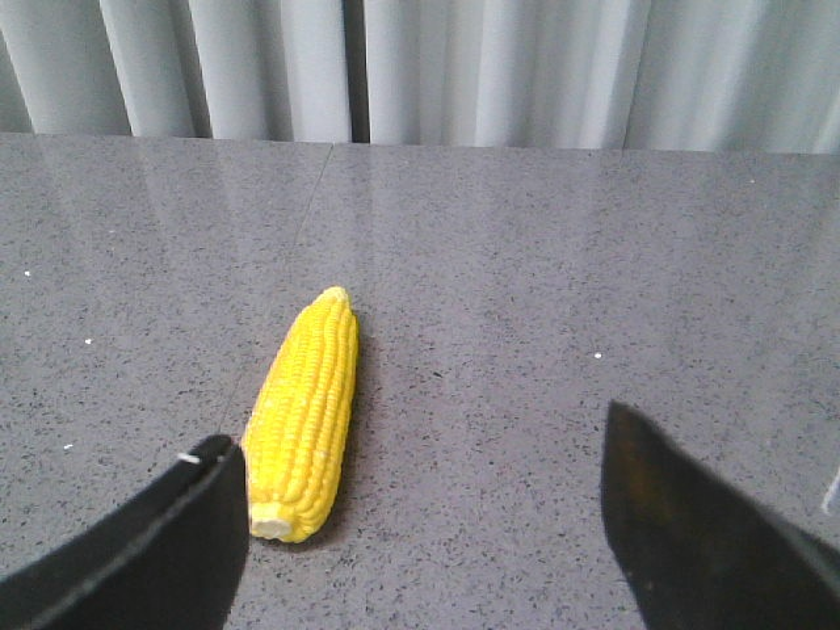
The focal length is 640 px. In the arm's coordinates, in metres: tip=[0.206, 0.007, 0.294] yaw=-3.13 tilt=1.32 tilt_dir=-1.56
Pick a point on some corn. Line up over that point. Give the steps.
Corn: pixel (295, 433)
Spot straight below the gripper: below the image
Error right in the image ≈ -0.065 m
Error up in the image ≈ 0.138 m
Image right, in the arm's axes = (cos(yaw), sin(yaw)) = (cos(-3.13), sin(-3.13)) = (-1.000, -0.012)
Image up, in the arm's axes = (-sin(yaw), cos(yaw)) = (0.012, -1.000)
Move = error right × image right + error up × image up = -0.065 × (-1.000, -0.012) + 0.138 × (0.012, -1.000) = (0.067, -0.137) m
Goal = tip + move = (0.206, 0.007) + (0.067, -0.137) = (0.273, -0.130) m
Distance to move = √(0.067² + (-0.137)²) = 0.153 m
Lined up to begin with (within 0.02 m)? 0.153 ≥ 0.02, so no
